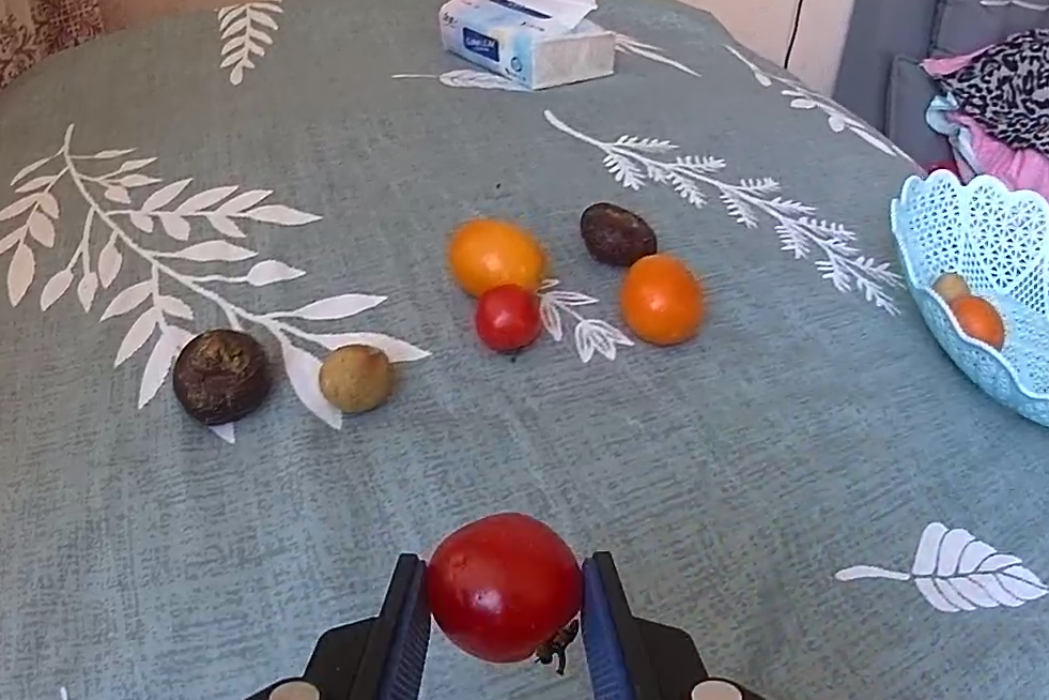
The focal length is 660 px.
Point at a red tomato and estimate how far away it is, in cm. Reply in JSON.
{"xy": [504, 584], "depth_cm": 11.1}
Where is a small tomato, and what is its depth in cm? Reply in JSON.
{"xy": [509, 318], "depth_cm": 27.1}
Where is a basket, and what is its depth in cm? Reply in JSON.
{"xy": [1047, 299], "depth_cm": 32.9}
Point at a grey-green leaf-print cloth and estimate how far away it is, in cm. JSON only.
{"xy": [85, 556], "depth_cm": 19.6}
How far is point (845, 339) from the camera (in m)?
0.309
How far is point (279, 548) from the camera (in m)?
0.210
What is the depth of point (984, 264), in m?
0.351
